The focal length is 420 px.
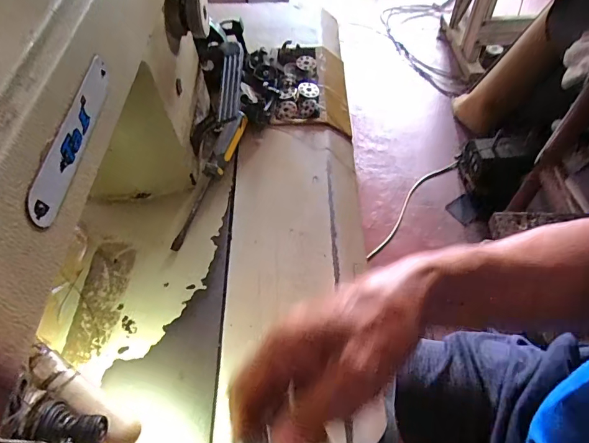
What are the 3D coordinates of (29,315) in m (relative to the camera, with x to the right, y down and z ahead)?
(-0.107, 0.038, 0.169)

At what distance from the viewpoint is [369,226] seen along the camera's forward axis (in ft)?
4.37

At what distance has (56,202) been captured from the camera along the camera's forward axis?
0.19 metres

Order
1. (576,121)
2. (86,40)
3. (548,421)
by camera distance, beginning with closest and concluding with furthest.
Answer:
1. (86,40)
2. (548,421)
3. (576,121)

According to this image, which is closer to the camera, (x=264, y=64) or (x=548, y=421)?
(x=548, y=421)

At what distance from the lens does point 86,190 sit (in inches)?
8.47

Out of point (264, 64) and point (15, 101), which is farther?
point (264, 64)

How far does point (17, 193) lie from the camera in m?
0.17

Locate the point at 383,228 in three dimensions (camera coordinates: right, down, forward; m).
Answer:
(0.288, 0.023, 1.352)

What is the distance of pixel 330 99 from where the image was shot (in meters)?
0.49

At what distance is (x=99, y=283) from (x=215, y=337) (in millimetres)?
116

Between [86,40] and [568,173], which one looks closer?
[86,40]

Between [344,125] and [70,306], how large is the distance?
1.105 feet

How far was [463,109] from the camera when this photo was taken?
1541 millimetres

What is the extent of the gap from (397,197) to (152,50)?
120.1 centimetres

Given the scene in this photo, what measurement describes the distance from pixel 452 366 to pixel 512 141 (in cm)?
99.4

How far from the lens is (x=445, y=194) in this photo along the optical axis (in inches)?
56.23

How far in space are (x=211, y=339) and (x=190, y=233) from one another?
0.10 meters

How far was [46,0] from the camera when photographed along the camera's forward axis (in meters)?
0.20

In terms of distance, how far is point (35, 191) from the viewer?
6.87 inches

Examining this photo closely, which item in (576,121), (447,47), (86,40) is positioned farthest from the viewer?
(447,47)

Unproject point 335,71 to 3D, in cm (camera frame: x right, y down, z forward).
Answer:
(5.3, -19.1, 53.4)

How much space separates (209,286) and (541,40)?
130.4 centimetres
